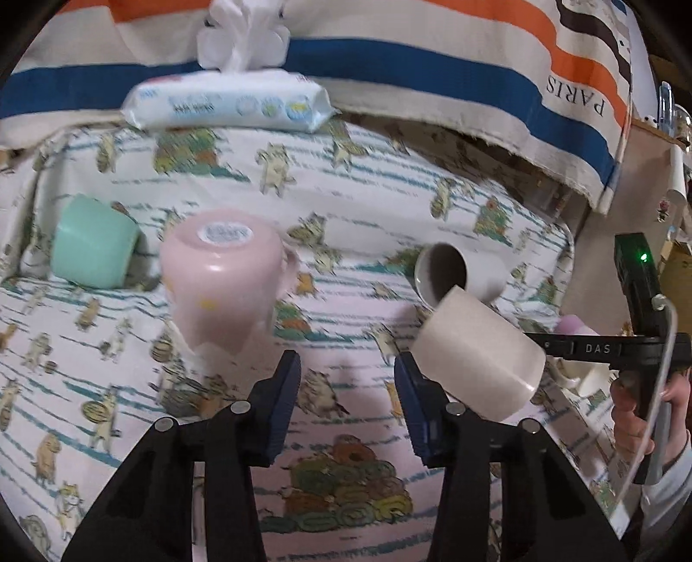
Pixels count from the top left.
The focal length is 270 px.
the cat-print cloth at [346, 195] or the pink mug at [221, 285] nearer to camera pink mug
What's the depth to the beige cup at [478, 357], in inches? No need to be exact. 6
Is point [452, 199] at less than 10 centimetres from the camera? no
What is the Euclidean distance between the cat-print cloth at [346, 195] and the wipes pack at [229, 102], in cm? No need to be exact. 15
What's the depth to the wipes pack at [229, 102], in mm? 180
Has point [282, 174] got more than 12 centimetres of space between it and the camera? yes
